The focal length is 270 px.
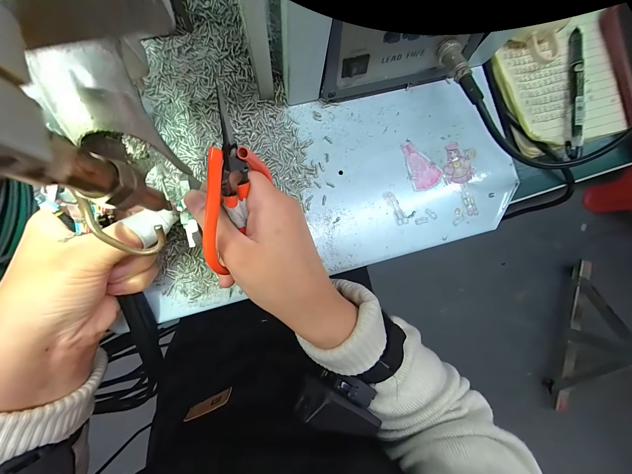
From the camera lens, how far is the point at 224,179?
140mm

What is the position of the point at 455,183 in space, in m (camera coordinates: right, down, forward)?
(0.124, -0.047, 0.237)

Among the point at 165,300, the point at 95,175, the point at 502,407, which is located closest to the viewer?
the point at 95,175

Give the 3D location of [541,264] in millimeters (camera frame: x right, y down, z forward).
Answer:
(932, 113, 1103)

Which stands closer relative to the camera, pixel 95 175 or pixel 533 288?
pixel 95 175

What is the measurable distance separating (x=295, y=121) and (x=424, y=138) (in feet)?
0.38

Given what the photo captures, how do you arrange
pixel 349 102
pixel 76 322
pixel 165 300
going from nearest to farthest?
pixel 76 322
pixel 165 300
pixel 349 102

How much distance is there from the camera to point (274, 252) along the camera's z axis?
0.15 m

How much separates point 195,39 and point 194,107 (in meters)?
0.06

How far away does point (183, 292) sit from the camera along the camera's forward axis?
21.0cm

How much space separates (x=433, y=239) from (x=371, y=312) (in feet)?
0.30

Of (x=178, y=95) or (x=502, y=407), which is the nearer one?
(x=178, y=95)

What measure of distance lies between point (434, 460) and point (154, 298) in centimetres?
24.3

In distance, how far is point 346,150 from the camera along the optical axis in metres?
0.23

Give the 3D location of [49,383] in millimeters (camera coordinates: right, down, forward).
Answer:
(-154, 85, 154)

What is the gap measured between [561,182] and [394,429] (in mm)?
277

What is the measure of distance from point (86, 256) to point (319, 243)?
0.15 meters

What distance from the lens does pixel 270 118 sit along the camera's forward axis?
0.737ft

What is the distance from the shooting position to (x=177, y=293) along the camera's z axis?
210 mm

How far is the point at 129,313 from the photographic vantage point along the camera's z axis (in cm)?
18.8

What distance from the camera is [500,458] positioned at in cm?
19.2

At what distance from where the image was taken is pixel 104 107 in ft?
0.33
